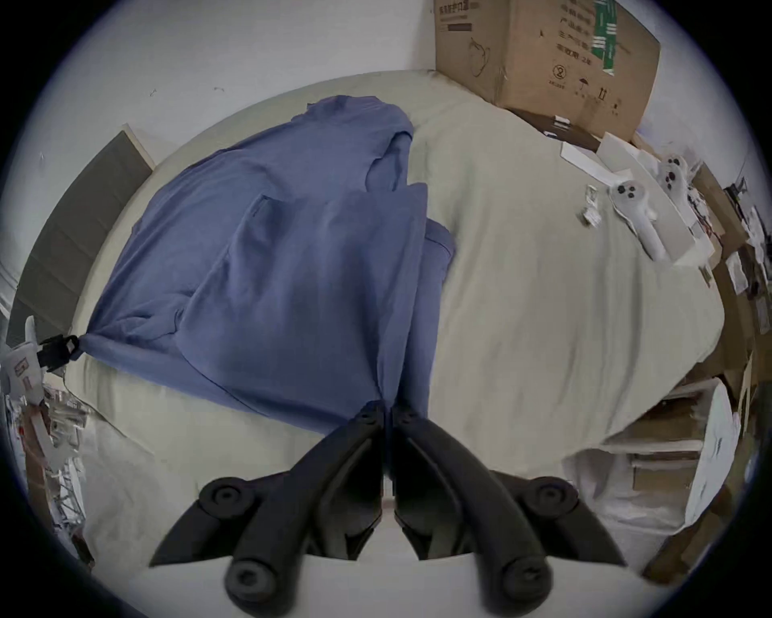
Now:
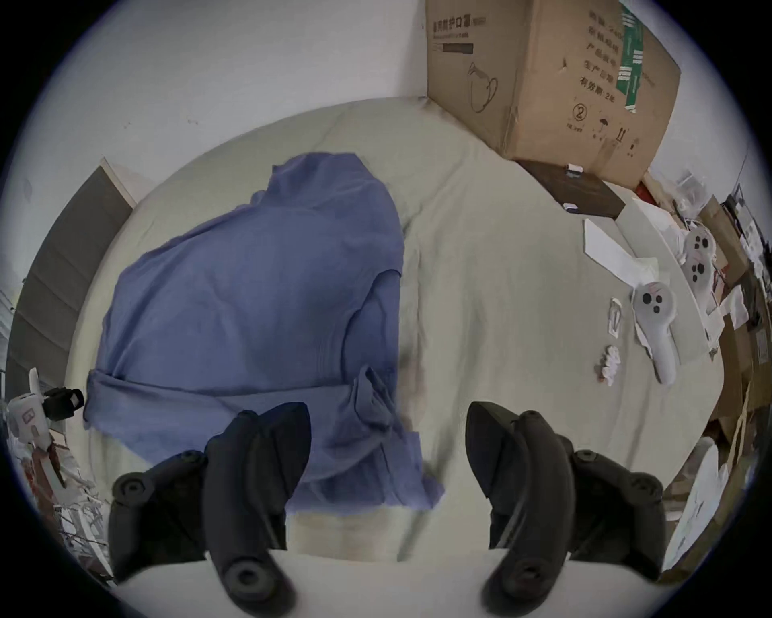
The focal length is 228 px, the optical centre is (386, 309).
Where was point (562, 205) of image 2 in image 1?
[543, 133]
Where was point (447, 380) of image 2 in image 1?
[449, 193]
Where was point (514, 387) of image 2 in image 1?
[504, 204]
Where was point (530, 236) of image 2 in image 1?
[513, 141]
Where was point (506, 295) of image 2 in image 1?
[492, 161]
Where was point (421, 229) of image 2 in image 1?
[427, 130]
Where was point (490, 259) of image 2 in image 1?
[479, 146]
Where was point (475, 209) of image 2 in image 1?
[469, 124]
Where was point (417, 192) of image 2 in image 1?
[424, 115]
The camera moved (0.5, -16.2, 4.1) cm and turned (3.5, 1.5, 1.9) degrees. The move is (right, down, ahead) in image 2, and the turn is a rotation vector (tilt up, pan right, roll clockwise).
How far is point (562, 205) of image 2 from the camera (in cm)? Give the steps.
Same point in image 1: (543, 133)
Lens distortion: too large to triangulate
Depth by eye ≈ 26.5 cm
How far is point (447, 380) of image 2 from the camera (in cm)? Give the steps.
Same point in image 1: (449, 193)
Lens distortion: too large to triangulate
Depth by eye ≈ 17.3 cm
